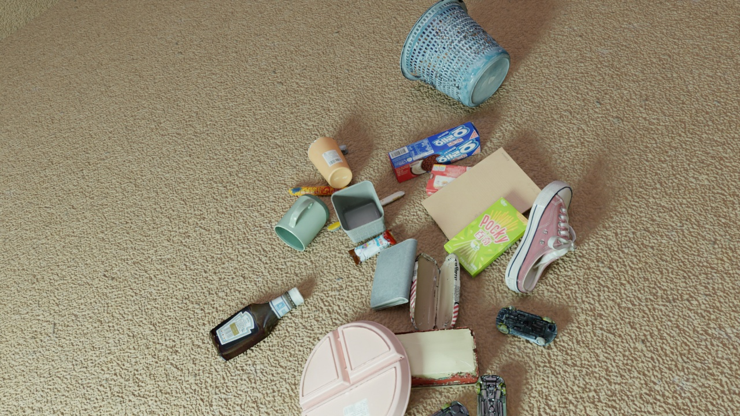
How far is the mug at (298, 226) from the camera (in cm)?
115.2
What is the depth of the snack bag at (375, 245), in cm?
111.6
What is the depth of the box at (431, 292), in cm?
99.3
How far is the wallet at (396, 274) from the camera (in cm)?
103.9
